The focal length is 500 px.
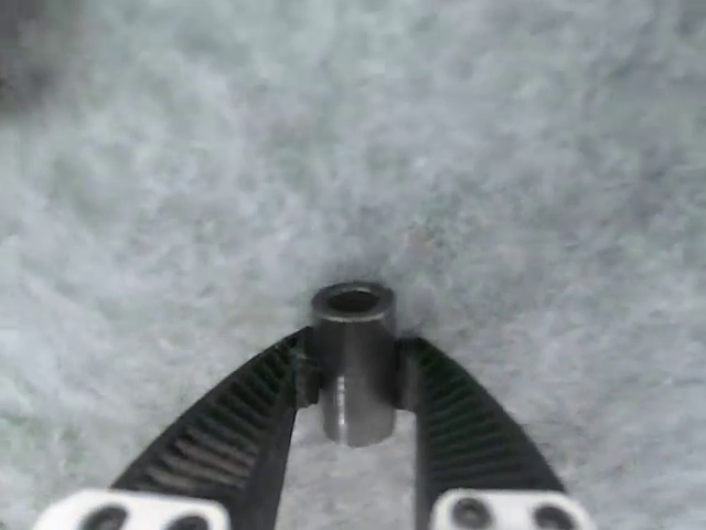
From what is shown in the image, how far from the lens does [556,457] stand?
134 mm

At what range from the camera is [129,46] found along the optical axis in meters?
0.100

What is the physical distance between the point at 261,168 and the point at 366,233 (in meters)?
0.027

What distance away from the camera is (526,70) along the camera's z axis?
10.0cm

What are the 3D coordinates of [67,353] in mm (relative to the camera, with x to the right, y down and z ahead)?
(-75, 22, 126)

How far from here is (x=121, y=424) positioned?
0.437ft

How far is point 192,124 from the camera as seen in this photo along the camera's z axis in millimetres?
105

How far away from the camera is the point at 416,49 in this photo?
9.9 cm

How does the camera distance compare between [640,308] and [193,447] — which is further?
[640,308]

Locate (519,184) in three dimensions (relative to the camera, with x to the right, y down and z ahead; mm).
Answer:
(34, -18, 109)

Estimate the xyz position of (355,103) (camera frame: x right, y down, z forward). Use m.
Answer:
(-0.002, -0.034, 0.103)

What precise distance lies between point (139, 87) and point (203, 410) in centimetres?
6.7

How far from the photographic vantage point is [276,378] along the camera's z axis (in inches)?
4.20

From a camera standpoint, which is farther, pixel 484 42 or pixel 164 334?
pixel 164 334

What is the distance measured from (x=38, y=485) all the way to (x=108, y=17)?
128mm

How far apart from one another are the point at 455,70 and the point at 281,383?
0.074 m

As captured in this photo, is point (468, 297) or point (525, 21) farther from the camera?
point (468, 297)

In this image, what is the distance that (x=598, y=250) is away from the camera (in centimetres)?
11.3

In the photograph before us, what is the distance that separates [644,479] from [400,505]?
2.64 inches

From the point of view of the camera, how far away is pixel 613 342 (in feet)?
0.398

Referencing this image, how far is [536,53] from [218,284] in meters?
0.085
